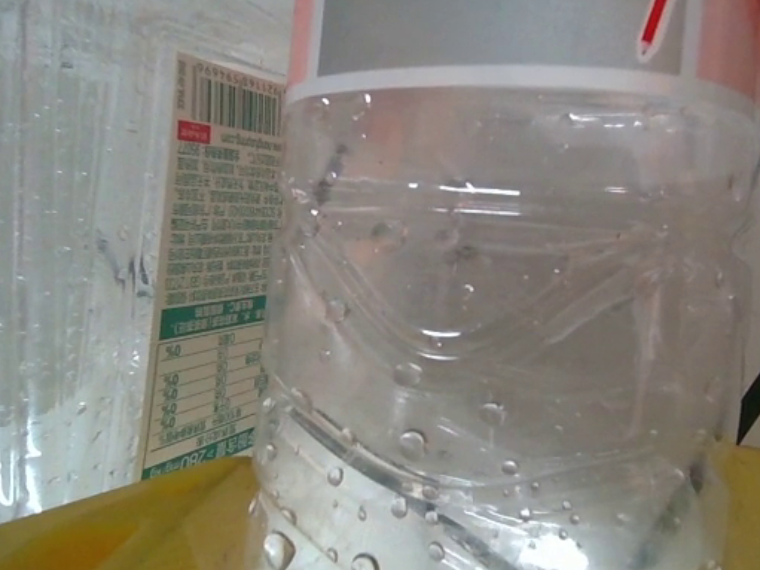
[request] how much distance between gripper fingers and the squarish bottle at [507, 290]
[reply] 33 millimetres
